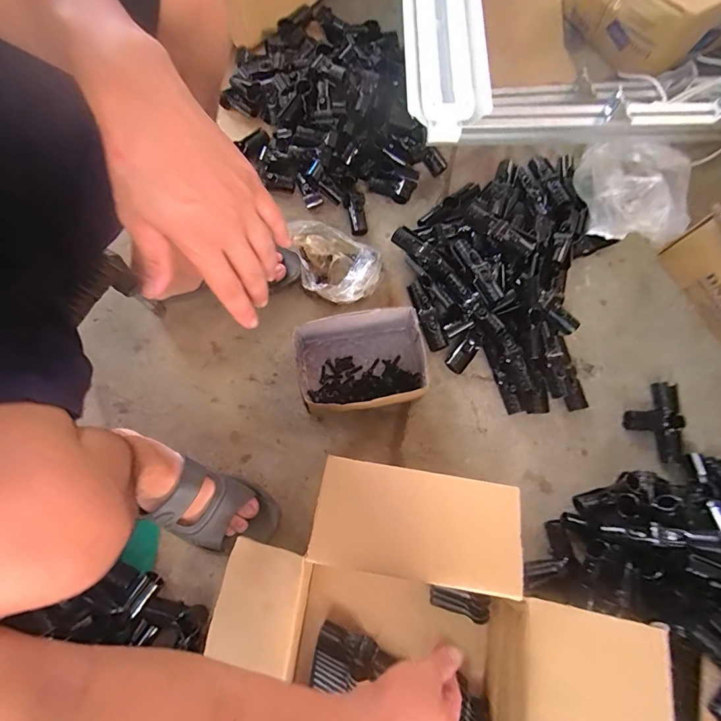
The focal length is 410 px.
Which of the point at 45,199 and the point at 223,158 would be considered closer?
the point at 223,158

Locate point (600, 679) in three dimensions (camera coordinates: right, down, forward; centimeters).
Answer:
(26.8, 35.8, 46.0)

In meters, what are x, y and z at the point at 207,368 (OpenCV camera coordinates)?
(-0.269, 0.013, 0.722)

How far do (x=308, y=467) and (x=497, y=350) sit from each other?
1.218 ft

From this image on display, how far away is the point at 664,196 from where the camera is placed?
71.0cm

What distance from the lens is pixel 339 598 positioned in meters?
0.608

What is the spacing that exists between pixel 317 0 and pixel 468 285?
834mm

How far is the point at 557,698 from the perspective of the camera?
47.1cm

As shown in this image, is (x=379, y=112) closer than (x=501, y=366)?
No

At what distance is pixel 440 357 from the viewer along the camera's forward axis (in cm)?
70.7

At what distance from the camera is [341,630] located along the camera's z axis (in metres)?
0.587

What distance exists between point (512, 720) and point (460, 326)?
0.544 m

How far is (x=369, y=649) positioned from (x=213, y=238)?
589 mm

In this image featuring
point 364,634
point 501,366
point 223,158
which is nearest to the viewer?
point 223,158

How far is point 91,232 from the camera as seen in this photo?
465mm

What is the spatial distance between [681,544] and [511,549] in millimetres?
254

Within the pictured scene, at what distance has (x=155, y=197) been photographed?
280mm

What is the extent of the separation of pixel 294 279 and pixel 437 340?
28.4 centimetres

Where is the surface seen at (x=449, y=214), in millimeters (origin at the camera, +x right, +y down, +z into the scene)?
(166, -272, 765)

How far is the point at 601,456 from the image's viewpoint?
68.4cm

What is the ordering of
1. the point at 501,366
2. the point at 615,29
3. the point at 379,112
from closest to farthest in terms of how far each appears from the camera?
the point at 501,366 → the point at 379,112 → the point at 615,29

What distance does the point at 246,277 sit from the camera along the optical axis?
0.344 metres
